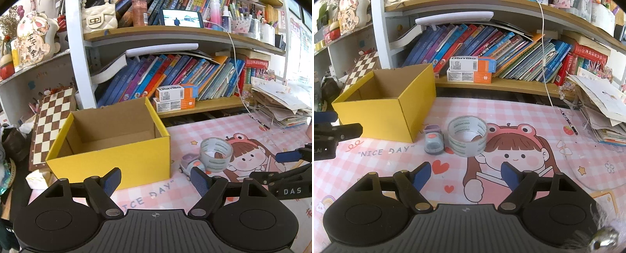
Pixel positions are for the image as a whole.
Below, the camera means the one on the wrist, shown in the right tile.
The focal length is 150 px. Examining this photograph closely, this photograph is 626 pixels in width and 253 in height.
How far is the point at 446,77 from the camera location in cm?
48.9

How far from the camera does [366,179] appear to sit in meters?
0.070

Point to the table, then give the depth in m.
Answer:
(509, 116), 0.389 m

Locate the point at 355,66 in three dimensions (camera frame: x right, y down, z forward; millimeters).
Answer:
(-466, -267, 437)

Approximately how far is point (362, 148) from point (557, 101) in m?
0.711

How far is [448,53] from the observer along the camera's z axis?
453mm

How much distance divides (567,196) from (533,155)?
0.843 ft

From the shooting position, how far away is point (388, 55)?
383mm

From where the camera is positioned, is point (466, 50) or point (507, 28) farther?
point (466, 50)

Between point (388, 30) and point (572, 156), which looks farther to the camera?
point (388, 30)

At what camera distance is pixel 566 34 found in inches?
15.51

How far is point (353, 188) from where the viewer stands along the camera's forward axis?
2.25 inches

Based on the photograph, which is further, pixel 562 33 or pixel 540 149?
pixel 562 33

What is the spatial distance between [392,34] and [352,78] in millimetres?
231

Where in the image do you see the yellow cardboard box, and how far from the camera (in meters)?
[392,115], 0.266 meters

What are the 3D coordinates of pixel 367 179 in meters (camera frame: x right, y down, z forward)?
(-0.060, 0.030, 0.070)

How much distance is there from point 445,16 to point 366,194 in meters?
0.402

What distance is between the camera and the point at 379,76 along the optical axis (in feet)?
1.393

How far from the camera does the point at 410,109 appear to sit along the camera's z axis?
28.9 centimetres
